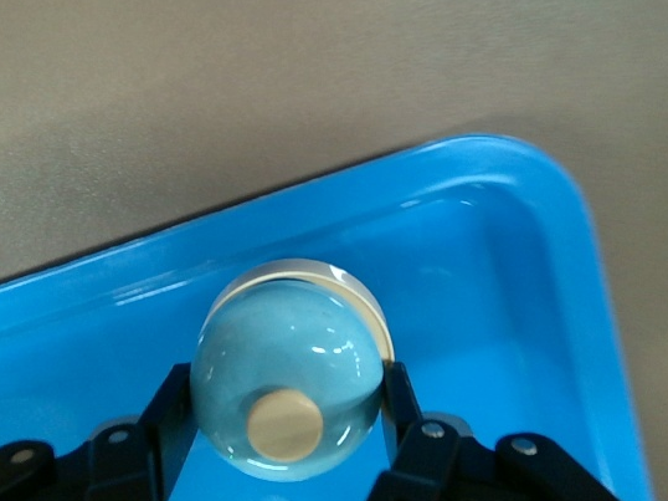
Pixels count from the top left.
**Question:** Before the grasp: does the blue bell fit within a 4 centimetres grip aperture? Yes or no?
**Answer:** No.

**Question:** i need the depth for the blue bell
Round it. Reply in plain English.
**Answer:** 13 centimetres, roughly.

